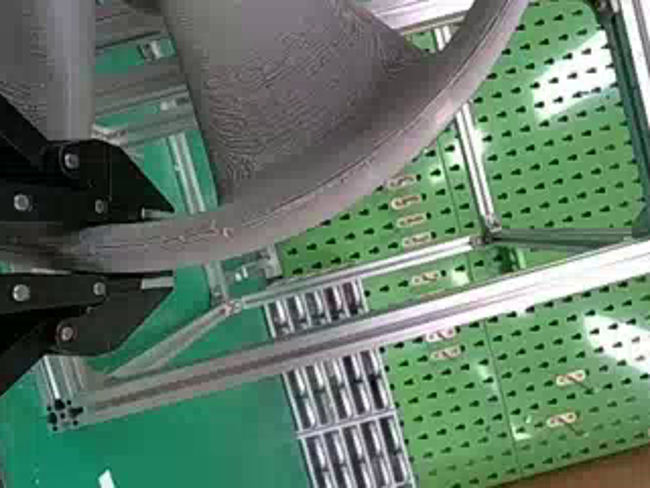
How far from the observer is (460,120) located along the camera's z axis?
25.41 inches

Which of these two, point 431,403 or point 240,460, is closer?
point 240,460

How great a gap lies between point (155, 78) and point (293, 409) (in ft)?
2.691

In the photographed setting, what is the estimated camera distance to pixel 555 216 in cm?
108.1

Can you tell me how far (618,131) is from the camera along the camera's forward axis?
1067 millimetres

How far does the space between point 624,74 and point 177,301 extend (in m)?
0.494

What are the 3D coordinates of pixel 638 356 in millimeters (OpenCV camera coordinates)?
(820, 295, 1087)

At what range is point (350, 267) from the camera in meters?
0.665

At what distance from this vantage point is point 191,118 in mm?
427

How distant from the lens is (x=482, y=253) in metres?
1.092

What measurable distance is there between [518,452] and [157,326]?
1.043 m

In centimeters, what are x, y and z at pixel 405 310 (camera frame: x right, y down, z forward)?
(5.1, 4.2, 27.7)

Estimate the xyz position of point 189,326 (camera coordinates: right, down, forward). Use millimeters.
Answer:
(-153, 94, 507)

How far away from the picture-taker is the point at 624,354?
1.089 m

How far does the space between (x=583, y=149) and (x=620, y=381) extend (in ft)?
2.004

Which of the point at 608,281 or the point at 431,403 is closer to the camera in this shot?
the point at 608,281

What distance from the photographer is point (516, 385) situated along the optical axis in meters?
1.103

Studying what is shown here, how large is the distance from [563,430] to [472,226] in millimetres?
587

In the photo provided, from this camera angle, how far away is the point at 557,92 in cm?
107.2

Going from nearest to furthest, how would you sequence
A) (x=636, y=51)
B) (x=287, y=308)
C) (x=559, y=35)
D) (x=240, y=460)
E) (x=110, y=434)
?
(x=636, y=51) < (x=110, y=434) < (x=240, y=460) < (x=287, y=308) < (x=559, y=35)

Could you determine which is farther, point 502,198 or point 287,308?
point 502,198

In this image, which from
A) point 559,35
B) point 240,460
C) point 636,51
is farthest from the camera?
point 559,35

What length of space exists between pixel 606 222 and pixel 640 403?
0.487 m
